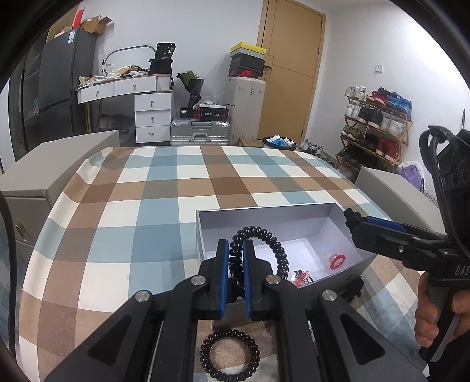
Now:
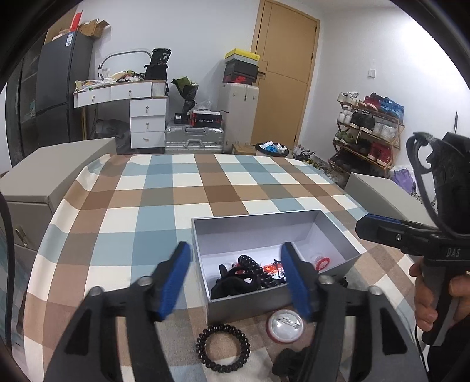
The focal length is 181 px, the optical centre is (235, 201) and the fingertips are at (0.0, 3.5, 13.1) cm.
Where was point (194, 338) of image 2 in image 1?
[198, 344]
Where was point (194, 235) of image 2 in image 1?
[198, 229]
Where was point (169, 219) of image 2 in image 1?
[172, 212]
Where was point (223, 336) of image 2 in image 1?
[230, 342]
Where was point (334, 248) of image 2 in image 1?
[350, 244]
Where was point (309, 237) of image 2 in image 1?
[322, 232]
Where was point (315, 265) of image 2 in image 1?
[330, 263]
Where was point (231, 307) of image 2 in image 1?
[239, 311]
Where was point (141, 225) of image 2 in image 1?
[142, 219]
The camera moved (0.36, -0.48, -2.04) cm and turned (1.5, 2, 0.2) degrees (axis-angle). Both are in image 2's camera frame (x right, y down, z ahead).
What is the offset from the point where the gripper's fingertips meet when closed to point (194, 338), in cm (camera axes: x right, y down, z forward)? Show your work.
Match in image 1: (198, 344)
Lens distortion: too large to triangulate
Depth ≈ 13.4 cm
Right of the camera ≈ -3.9 cm
Down from the camera ≈ 13.1 cm
Offset = (right, down, depth) − fingertips = (-3.9, 13.1, 13.4) − (0.0, 3.5, 13.1) = (-3.9, 9.6, 0.3) cm
Between the fingers? no
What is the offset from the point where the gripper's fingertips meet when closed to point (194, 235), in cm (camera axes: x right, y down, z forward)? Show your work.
Match in image 1: (198, 229)
Lens distortion: small
Without the rotation = (198, 229) rotated by (-1.5, -2, -0.2) degrees = (191, 234)
Shift in x = 191 − 194 = -3 px, too small to triangulate
Depth ≈ 17.3 cm
Right of the camera ≈ -4.1 cm
Down from the camera ≈ 3.4 cm
Offset = (right, down, depth) − fingertips = (-4.1, 3.4, 17.3) − (0.0, 3.5, 13.1) = (-4.1, -0.1, 4.2) cm
Between the fingers? no
